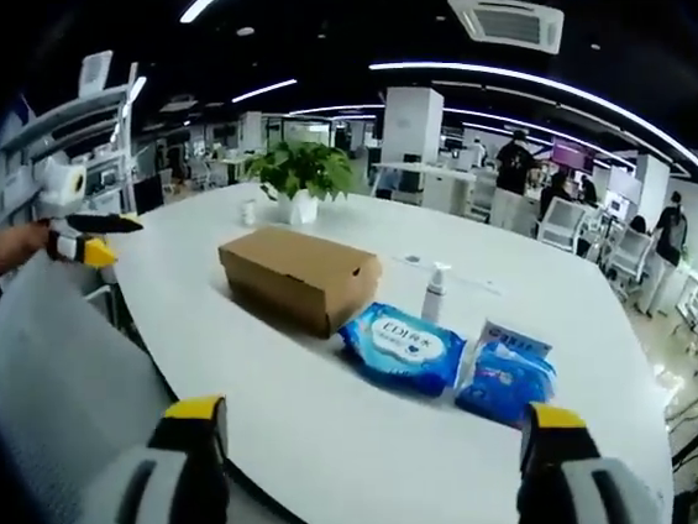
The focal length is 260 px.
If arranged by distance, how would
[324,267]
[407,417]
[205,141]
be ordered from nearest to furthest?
[407,417] → [324,267] → [205,141]

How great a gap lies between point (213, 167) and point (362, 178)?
135.76 inches

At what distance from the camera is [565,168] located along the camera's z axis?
2212 mm

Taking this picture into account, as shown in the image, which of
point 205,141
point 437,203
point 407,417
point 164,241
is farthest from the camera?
point 205,141

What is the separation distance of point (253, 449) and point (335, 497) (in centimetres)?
10.7

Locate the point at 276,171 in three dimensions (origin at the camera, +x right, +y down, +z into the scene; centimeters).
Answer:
(-24.4, -30.1, 80.2)

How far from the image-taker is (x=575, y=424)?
0.054 metres

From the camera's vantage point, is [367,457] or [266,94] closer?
[367,457]

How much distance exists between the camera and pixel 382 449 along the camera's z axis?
0.233 meters

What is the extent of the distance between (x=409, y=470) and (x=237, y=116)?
7.373 meters

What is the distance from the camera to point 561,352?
34.1 cm

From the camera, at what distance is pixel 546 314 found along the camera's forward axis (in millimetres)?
451

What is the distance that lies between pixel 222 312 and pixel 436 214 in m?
0.965

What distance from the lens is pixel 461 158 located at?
4.718m

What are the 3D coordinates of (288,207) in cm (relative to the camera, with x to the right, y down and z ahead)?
(-21.5, -19.5, 89.1)

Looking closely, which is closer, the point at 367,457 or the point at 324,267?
the point at 367,457

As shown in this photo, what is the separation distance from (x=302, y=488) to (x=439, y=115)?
6572mm

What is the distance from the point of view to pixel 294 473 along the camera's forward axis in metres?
0.203

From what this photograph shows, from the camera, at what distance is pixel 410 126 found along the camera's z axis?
5.083 m

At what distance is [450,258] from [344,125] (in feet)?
20.142

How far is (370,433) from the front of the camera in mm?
253

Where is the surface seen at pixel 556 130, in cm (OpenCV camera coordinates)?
(479.1, -332.6, 414.7)

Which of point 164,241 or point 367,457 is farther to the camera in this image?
point 164,241
